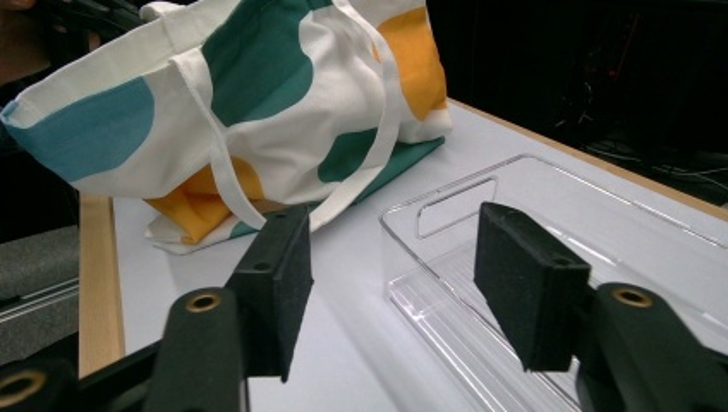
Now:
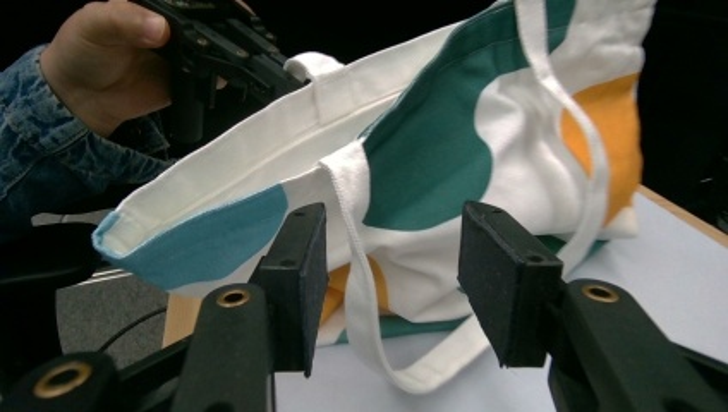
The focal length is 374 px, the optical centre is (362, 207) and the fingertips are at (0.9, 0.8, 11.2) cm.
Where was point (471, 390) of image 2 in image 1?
[345, 237]
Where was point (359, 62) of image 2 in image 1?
[198, 4]
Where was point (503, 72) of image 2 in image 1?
[316, 8]
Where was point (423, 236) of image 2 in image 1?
[268, 123]
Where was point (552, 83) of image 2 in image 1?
[347, 9]
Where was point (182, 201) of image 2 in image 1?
[68, 99]
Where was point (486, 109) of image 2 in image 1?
[305, 33]
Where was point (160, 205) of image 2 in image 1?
[50, 102]
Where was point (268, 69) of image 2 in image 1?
[128, 19]
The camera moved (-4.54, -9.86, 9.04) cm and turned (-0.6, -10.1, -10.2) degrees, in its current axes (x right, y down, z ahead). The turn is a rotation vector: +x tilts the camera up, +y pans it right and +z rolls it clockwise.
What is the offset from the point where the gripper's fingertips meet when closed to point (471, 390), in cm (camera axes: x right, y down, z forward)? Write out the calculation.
In image 1: (345, 237)
Lens distortion: small
Without the rotation = (345, 237) rotated by (0.6, 10.1, 10.2) degrees = (406, 236)
Parallax in y = 236 - 390 = -154 px
Pixels from centre = 236 - 207 = 29 px
Depth = (focal length * move down - pixels from centre * move ahead) / parallax = (374 * (-9.86) - 29 * 9.04) / (-154) = (-3687.64 - 262.16) / (-154) = -3949.8 / (-154) = 25.6 cm
Right of the camera ~ 7.5 cm
Down from the camera ~ 12.7 cm
From the fingertips = (right, down, depth) - fingertips = (7.5, 12.7, 25.6) - (0.9, 0.8, 11.2) = (6.6, 11.9, 14.4) cm
Between the fingers? no
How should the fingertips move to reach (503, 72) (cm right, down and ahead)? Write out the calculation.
In image 1: (316, 8)
Lens distortion: small
Without the rotation = (316, 8) rotated by (0.6, 10.1, 10.2) degrees = (418, 3)
Parallax in x = 418 - 503 = -85 px
Pixels from centre = 418 - 362 = 56 px
Depth = (focal length * move right - pixels from centre * move ahead) / parallax = (374 * (-4.54) - 56 * 9.04) / (-85) = (-1697.96 - 506.24) / (-85) = -2204.2 / (-85) = 25.9 cm
Right of the camera = (x - centre x) * depth / focal length = (503 - 362) * 25.9 / 374 = 9.8 cm
Down from the camera = (y - centre y) * depth / focal length = (72 - 207) * 25.9 / 374 = -9.3 cm
From the fingertips = (right, down, depth) - fingertips = (9.8, -9.3, 25.9) - (0.9, 0.8, 11.2) = (8.9, -10.1, 14.7) cm
Between the fingers? no
